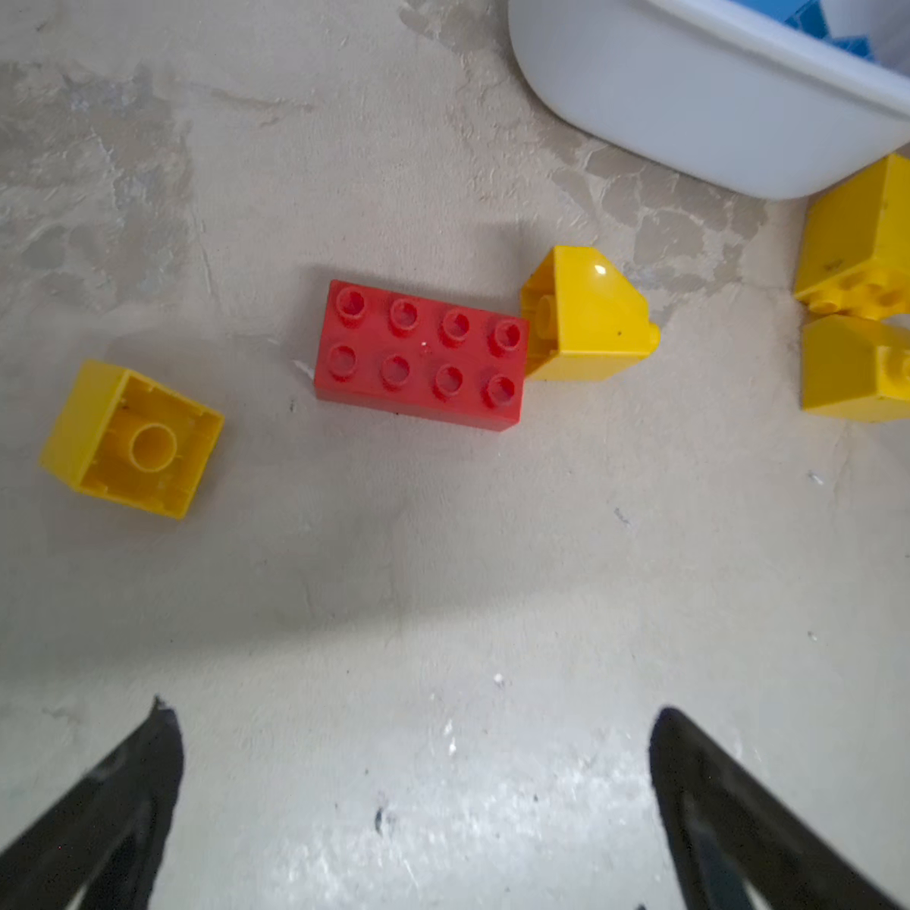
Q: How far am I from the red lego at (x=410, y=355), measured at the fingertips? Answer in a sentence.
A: Measured at the fingertips, my distance to the red lego at (x=410, y=355) is 0.096 m.
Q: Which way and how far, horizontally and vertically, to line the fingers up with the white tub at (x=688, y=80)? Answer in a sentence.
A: Relative to where the gripper currently aims, the white tub at (x=688, y=80) lies 0.083 m right and 0.109 m up.
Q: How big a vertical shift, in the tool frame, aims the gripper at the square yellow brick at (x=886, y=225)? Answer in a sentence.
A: Looking through the wrist camera, the vertical separation between the gripper's forward line and the square yellow brick at (x=886, y=225) is 0.071 m up.
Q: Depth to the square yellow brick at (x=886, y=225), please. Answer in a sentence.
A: The camera sees the square yellow brick at (x=886, y=225) at a depth of 0.167 m.
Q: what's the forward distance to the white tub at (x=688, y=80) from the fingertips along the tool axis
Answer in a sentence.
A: Projected onto the approach axis, the distance from the fingertips to the white tub at (x=688, y=80) comes to 0.115 m.
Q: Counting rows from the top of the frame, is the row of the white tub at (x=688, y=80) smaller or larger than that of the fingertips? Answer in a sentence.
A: The row number is smaller for the white tub at (x=688, y=80).
